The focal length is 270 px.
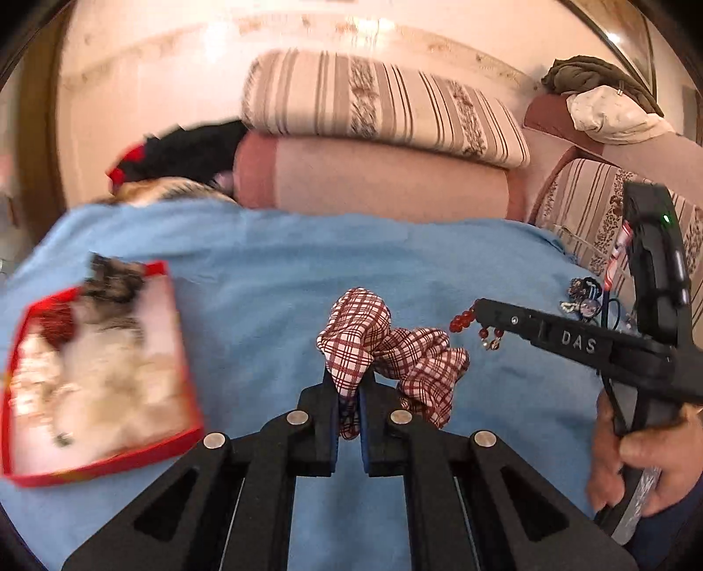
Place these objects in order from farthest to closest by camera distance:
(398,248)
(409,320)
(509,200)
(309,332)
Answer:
(509,200), (398,248), (409,320), (309,332)

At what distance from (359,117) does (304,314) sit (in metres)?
0.433

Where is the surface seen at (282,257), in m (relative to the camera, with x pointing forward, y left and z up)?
(0.389, 0.099, 0.055)

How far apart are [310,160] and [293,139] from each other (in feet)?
0.217

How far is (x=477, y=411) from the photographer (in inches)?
8.72

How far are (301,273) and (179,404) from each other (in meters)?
0.237

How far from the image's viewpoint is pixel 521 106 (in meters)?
0.710

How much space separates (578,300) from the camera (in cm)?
39.2

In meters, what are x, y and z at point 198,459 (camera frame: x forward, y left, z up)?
(0.054, 0.041, -0.044)

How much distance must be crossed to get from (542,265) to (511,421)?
436 mm

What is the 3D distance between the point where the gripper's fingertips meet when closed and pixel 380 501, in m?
0.120

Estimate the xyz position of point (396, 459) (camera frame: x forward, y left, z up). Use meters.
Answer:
(0.066, -0.014, -0.047)

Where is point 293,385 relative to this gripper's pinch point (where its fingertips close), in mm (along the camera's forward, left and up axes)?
(101, 50, -47)

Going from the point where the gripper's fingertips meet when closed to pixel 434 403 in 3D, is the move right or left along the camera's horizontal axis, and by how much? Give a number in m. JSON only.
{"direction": "right", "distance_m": 0.039}

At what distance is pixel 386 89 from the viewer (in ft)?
1.641

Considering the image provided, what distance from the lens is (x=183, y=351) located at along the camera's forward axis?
23.4cm

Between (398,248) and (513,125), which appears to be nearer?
(398,248)

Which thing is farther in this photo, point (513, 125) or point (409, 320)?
point (513, 125)

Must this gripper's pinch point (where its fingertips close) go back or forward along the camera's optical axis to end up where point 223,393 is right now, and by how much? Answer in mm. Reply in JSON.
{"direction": "forward", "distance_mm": 80}

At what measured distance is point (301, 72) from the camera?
1.508 ft

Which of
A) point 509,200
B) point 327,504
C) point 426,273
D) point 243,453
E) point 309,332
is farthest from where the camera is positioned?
point 509,200

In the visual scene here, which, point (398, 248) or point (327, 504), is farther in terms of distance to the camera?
point (398, 248)

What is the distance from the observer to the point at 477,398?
23.5 centimetres

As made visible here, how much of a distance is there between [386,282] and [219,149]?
57.6cm

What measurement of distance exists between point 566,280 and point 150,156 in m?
1.100

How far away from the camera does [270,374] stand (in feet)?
0.775

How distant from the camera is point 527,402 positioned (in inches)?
9.10
